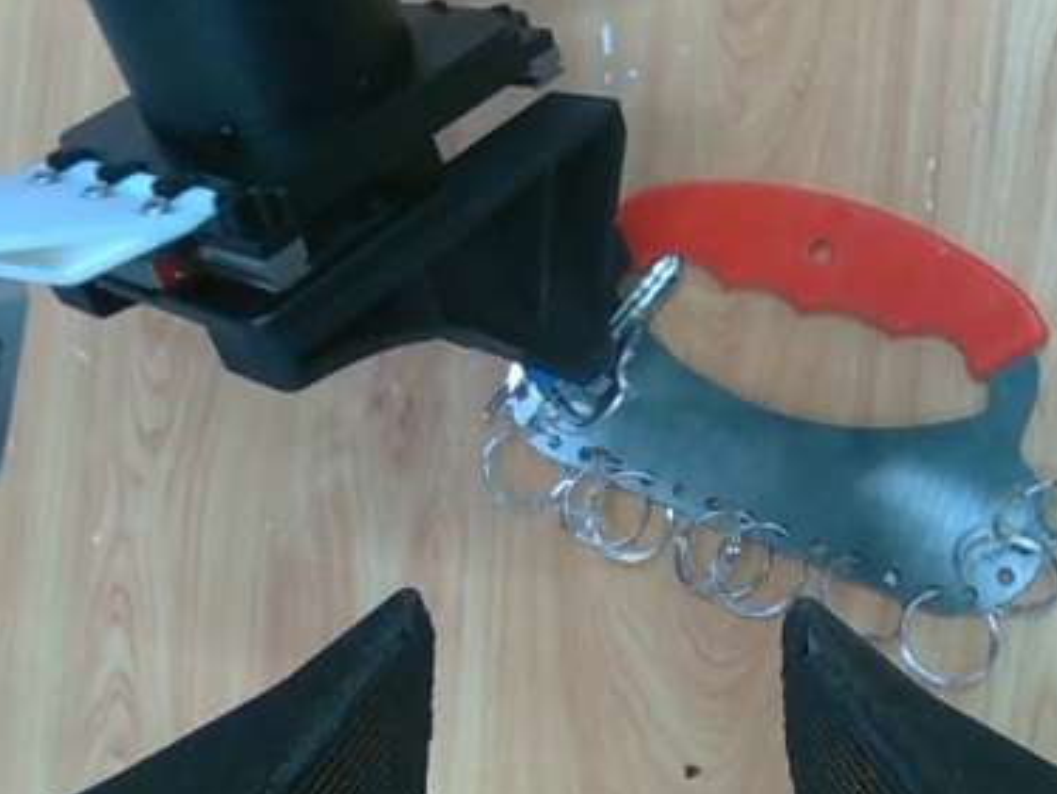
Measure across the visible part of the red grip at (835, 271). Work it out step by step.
Actual size ≈ 2.8 cm
Edges: (822, 313), (858, 206)
Size in the image = √((858 − 822)² + (313 − 206)²) = 113 px
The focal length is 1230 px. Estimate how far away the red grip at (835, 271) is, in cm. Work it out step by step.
Distance from the camera = focal length × actual size ÷ size in the image = 1230 × 2.8 ÷ 113 = 30.5 cm
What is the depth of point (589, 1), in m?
0.343
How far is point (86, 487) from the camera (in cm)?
42.5
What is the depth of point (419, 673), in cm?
13.8
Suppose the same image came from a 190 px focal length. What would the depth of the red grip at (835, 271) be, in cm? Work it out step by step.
Distance from the camera = focal length × actual size ÷ size in the image = 190 × 2.8 ÷ 113 = 4.7 cm
